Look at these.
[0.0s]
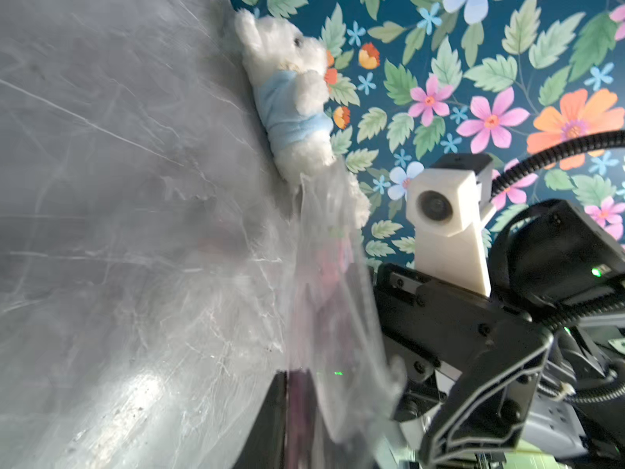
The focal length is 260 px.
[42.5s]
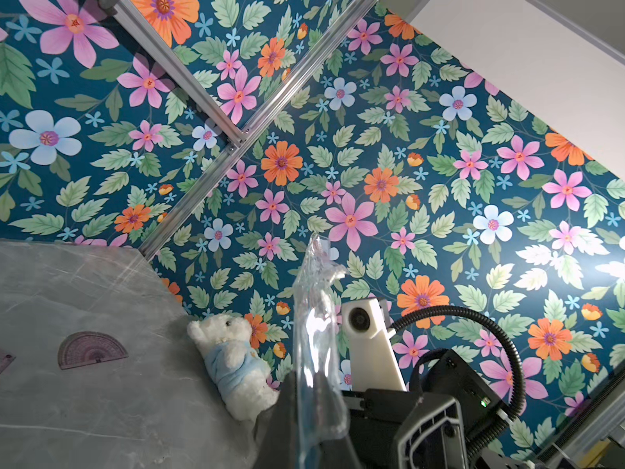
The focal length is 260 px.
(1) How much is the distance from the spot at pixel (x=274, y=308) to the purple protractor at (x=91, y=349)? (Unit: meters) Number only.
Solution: 0.379
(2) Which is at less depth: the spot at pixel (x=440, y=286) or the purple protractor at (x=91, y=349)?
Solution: purple protractor at (x=91, y=349)
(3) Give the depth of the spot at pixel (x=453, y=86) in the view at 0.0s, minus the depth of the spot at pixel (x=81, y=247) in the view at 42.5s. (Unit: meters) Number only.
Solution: -0.100
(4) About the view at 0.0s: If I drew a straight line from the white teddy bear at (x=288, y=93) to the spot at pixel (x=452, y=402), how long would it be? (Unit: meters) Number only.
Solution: 0.330
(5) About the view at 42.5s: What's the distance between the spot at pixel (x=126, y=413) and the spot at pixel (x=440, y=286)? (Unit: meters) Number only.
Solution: 0.656
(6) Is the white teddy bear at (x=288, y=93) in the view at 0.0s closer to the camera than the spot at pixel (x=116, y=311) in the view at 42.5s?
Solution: Yes.
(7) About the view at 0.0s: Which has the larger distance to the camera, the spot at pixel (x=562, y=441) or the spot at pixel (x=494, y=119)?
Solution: spot at pixel (x=494, y=119)
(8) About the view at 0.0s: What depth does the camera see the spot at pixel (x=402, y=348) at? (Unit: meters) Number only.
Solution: 0.176
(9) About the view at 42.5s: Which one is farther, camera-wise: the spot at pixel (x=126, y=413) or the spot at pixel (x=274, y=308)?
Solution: spot at pixel (x=274, y=308)
